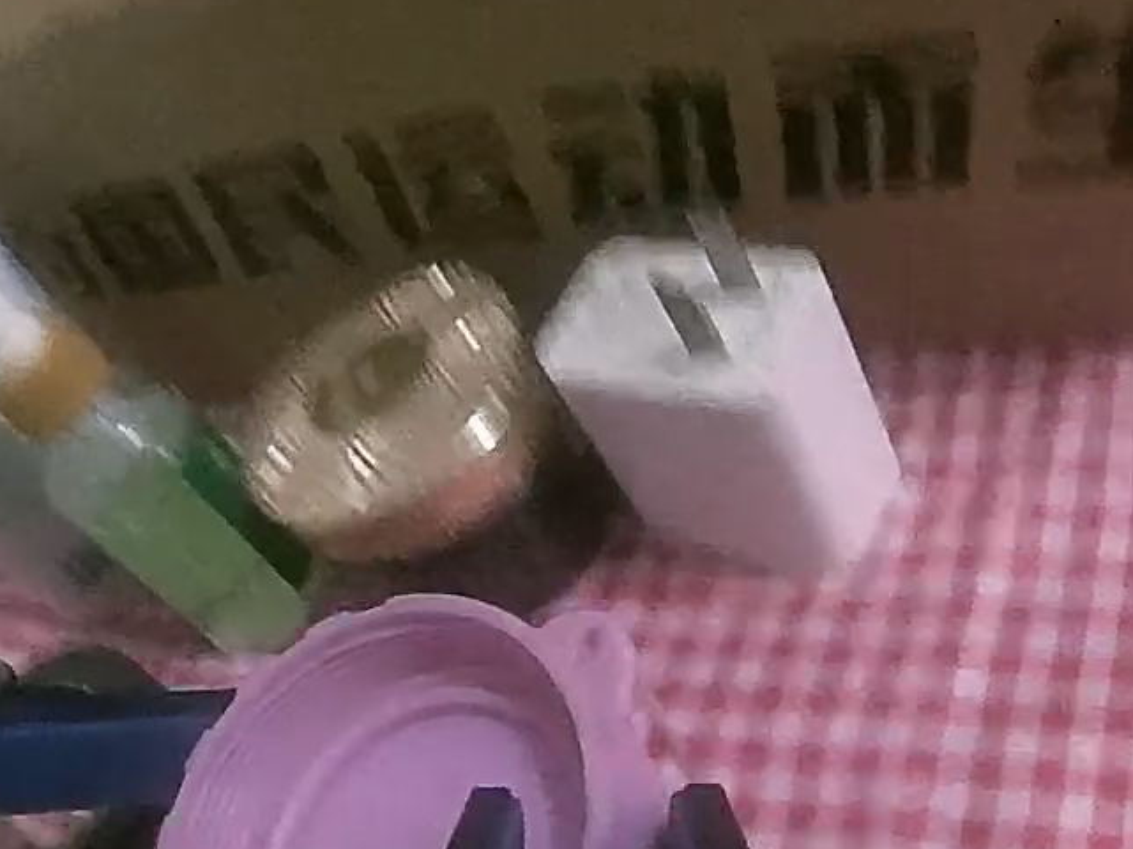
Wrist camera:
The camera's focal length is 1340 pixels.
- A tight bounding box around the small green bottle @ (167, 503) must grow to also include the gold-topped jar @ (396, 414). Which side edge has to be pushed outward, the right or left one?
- right
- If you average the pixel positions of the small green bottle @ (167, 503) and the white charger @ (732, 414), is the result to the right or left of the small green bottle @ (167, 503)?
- right
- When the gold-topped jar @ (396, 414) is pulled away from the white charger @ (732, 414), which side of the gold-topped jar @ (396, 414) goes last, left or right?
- right
